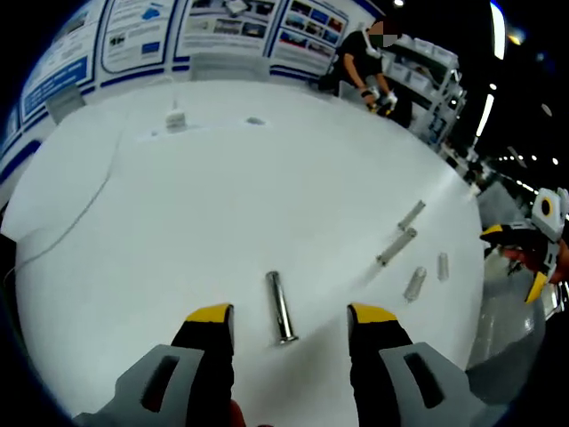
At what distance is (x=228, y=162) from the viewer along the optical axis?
24.4cm

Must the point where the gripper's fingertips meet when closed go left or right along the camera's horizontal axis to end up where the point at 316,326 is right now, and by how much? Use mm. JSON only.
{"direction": "right", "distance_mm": 20}

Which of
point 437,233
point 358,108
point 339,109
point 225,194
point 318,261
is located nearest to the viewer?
point 318,261

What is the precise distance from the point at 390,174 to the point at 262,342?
16.55 inches

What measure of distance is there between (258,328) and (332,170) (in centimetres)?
26.4

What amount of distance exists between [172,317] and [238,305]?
0.055m

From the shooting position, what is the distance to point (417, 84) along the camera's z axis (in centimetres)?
148.3

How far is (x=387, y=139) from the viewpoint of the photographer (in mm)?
652

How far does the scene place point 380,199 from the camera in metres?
0.292

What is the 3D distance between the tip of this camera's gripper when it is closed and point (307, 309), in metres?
0.035

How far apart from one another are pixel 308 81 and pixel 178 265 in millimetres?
1012

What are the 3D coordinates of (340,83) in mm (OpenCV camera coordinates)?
(384, -992, 1094)

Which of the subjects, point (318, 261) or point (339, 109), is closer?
point (318, 261)

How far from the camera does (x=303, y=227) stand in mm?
203

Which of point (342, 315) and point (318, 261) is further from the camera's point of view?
point (318, 261)

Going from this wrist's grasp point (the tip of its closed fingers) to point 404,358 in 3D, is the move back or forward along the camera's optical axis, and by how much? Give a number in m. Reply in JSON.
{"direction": "back", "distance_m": 0.068}

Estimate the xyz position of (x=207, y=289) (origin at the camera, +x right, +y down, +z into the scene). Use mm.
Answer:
(-63, 56, 132)

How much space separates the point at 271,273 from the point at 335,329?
0.074 m

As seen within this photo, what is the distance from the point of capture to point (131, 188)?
0.551 feet

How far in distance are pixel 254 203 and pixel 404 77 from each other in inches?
107.72

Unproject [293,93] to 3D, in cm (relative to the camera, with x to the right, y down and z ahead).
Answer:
(2.8, -56.9, 73.2)

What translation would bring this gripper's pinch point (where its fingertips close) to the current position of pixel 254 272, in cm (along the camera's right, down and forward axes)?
(-3.2, -1.2, 3.8)

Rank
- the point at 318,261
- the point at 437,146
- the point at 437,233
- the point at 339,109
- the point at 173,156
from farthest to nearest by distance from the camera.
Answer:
the point at 437,146 > the point at 339,109 > the point at 437,233 > the point at 173,156 > the point at 318,261

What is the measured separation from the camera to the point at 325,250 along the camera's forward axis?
0.190 meters

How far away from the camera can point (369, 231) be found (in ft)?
0.751

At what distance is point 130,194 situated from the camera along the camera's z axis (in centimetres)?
16.2
